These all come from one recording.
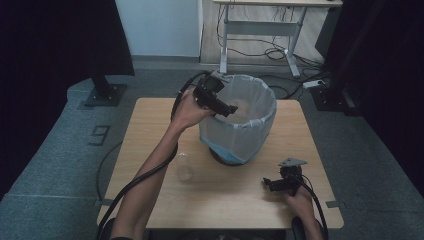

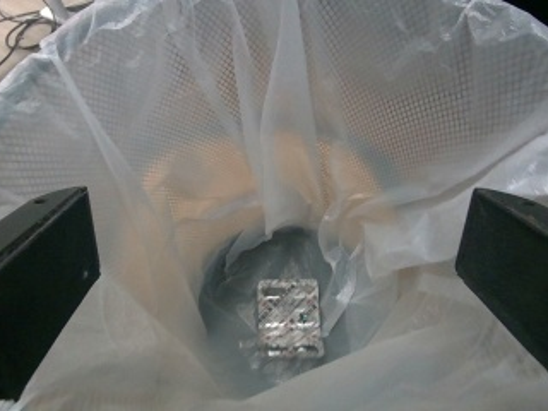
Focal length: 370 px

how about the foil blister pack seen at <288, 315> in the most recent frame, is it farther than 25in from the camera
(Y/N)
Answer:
N
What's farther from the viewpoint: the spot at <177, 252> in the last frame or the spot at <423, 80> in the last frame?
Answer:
spot at <177, 252> in the last frame
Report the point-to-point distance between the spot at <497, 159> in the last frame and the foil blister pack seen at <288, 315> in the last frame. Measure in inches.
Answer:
9.1
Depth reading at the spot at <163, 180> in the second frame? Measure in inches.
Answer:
9.9
